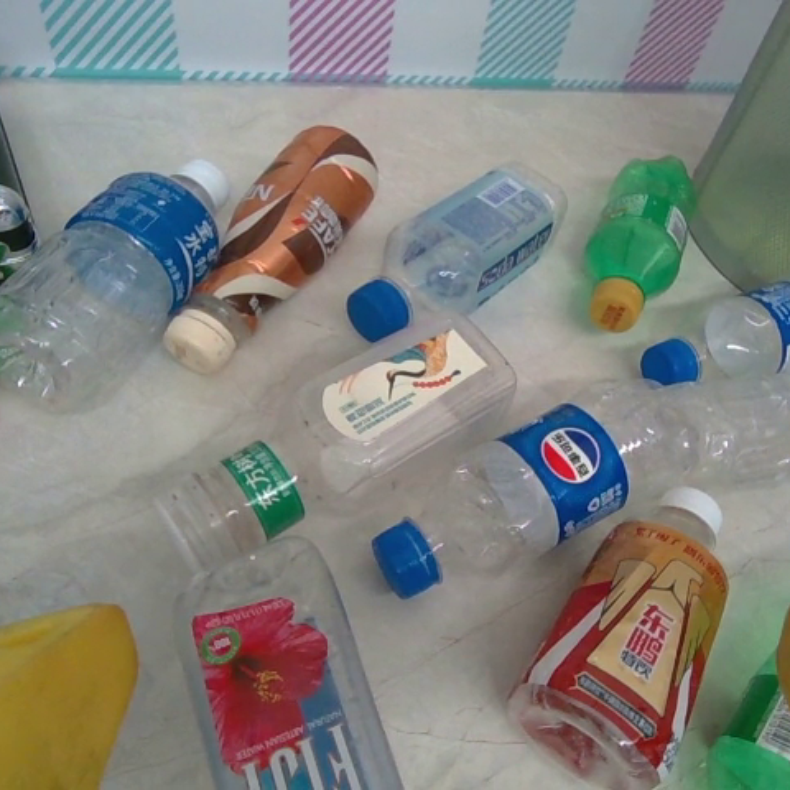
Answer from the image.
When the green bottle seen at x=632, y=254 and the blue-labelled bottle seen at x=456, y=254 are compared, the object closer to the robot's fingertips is the blue-labelled bottle.
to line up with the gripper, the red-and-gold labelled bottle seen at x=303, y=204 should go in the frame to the right.
